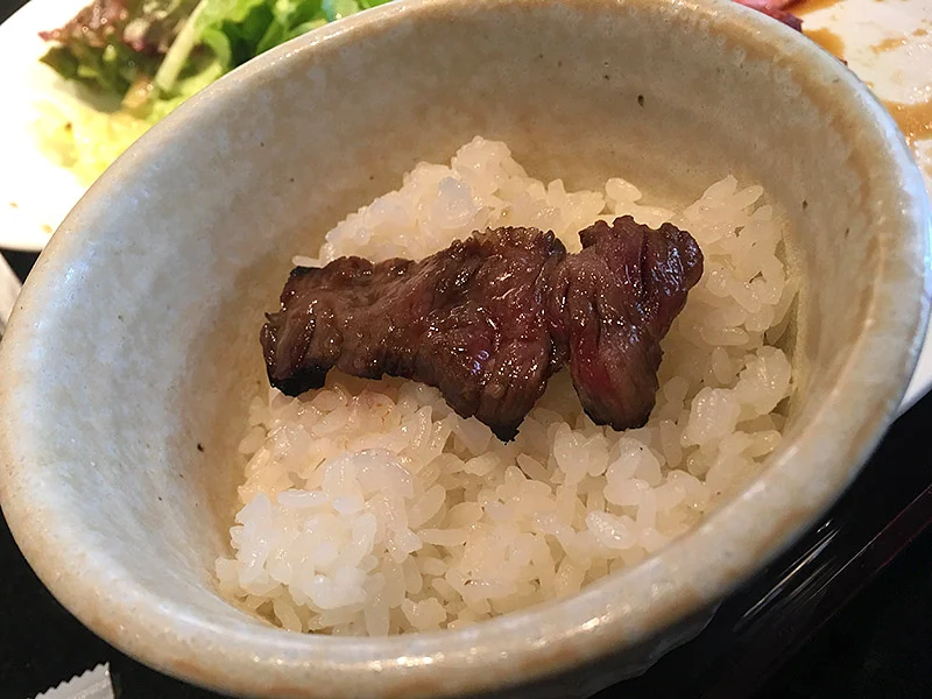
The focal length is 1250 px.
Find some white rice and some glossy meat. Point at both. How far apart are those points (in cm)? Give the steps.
White rice: pixel (534, 496), depth ≈ 17.3 cm
Glossy meat: pixel (495, 322), depth ≈ 18.0 cm
Gap across the image ≈ 2.5 cm
Depth gap = 18.0 - 17.3 = 0.7 cm
Straight-line distance = √(gap across the image² + depth gap²) = √(2.5² + 0.7²) = 2.6 cm
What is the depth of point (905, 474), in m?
0.21
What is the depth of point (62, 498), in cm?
15.2
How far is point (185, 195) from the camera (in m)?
0.19
